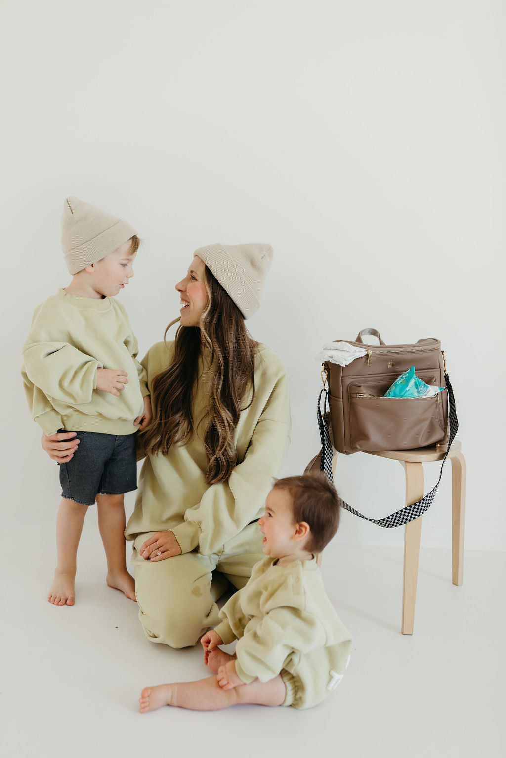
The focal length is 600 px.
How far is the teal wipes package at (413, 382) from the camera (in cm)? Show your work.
Endpoints: (387, 390), (444, 389)
Physical size ≈ 17.8 cm
Size in the image = sqrt((444 - 387)^2 + (390 - 389)^2) = 57 px
Depth = focal length * physical size / size in the image = 600 * 17.8 / 57 = 187.4 cm
